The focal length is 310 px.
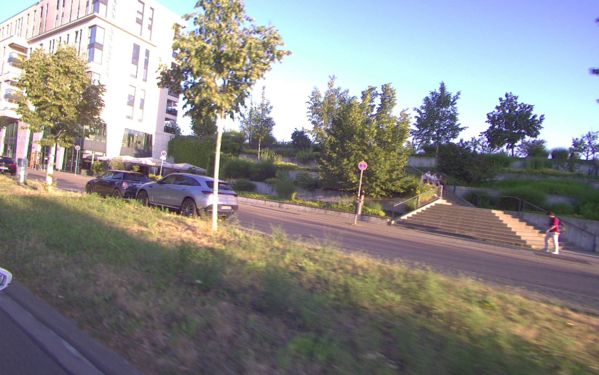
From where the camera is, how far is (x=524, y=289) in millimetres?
6612

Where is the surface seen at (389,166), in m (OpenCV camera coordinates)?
(4.58, -1.47, 15.89)

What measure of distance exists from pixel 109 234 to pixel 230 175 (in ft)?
70.9

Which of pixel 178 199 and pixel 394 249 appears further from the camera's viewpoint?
pixel 178 199

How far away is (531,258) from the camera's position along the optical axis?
11.4 meters

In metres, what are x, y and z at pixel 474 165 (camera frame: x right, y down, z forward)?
(12.35, -2.06, 21.88)

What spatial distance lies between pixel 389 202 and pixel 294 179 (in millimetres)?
8050

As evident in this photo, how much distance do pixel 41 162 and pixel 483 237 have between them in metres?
57.4

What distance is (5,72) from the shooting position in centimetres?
5023

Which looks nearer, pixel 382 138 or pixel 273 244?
pixel 273 244

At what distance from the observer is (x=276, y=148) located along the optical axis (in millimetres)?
35046

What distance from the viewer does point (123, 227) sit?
7.38 meters

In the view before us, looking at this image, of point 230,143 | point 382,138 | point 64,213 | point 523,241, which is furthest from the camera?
point 230,143

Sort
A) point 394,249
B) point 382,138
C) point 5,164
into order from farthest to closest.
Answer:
point 5,164
point 382,138
point 394,249

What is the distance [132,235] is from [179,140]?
147ft

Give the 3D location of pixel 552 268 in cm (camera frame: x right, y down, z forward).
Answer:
(800, 222, 981)

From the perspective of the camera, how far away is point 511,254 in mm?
12109

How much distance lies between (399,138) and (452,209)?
5.15 m

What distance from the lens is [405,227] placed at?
16.9 metres

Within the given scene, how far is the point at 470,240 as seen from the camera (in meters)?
14.6

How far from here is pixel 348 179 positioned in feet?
60.5

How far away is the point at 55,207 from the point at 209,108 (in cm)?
565

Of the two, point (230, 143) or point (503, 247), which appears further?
point (230, 143)
